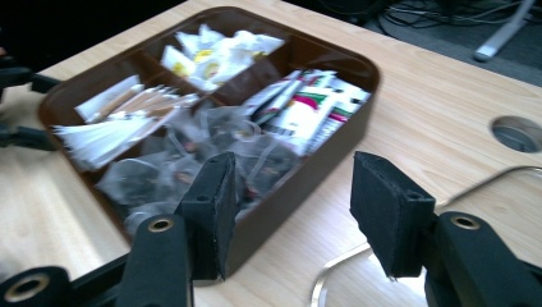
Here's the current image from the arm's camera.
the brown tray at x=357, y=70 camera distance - 27.5 centimetres
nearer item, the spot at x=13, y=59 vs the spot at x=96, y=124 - The spot at x=96, y=124
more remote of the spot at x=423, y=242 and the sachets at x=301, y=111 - The sachets at x=301, y=111
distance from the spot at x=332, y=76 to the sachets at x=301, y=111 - 5.8 centimetres
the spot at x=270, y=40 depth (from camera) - 33.1 centimetres
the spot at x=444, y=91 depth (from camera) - 31.9 centimetres
